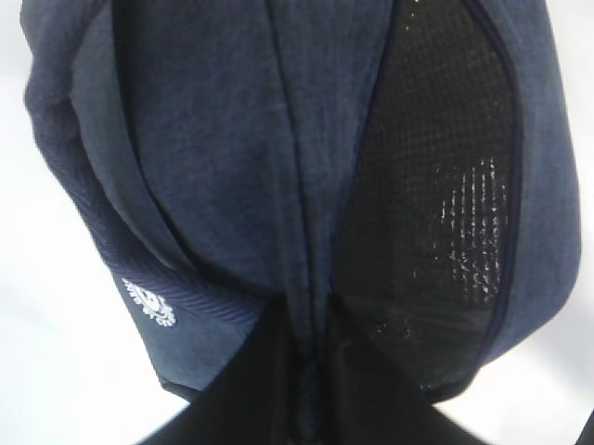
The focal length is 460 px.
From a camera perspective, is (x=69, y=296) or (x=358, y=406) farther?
(x=69, y=296)

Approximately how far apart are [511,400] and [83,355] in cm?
32.9

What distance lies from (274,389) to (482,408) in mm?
337

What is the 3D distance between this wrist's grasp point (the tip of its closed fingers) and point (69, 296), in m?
0.286

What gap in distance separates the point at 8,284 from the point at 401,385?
1.163 feet

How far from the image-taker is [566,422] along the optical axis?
1.164ft

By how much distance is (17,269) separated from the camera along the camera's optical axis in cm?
34.2

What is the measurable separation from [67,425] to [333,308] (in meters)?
0.346

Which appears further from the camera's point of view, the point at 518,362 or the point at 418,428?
the point at 518,362

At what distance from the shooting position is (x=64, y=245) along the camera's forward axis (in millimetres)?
339

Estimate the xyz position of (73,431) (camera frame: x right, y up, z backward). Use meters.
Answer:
(-0.174, -0.175, -0.358)

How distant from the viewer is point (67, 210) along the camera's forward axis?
0.336m

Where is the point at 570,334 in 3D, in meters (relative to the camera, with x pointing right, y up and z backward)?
(0.205, -0.096, -0.346)

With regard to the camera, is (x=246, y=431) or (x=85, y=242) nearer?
(x=246, y=431)

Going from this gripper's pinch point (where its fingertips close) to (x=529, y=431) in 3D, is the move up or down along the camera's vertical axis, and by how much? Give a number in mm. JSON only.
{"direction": "down", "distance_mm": 138}

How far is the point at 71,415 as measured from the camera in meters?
0.357

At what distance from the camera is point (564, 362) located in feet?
1.146

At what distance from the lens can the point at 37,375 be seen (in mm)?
353

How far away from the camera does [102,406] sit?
0.356 meters

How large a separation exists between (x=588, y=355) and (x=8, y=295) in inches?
17.27

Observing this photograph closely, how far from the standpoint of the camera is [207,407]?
7.0 centimetres

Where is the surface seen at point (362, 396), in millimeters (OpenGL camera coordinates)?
(10, -30, -74)

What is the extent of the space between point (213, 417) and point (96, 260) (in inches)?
12.05

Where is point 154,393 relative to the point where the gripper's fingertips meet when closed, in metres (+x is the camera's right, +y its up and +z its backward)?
(-0.112, -0.108, -0.234)

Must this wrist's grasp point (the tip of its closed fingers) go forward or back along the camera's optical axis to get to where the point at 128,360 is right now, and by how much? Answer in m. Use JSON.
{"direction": "forward", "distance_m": 0.231}
